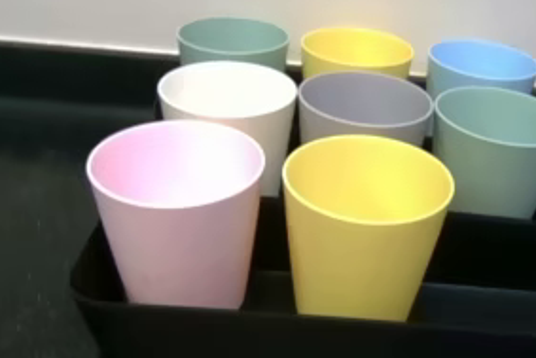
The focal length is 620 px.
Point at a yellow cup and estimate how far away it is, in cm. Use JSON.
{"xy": [370, 188], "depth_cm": 30.3}
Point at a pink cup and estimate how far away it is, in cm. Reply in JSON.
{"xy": [171, 169], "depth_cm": 29.4}
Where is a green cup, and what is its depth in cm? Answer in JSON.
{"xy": [504, 163], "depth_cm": 31.2}
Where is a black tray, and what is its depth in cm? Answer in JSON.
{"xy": [521, 302], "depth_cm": 33.7}
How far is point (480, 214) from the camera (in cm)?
33.4
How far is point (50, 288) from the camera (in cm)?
32.0
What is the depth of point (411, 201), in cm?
29.5
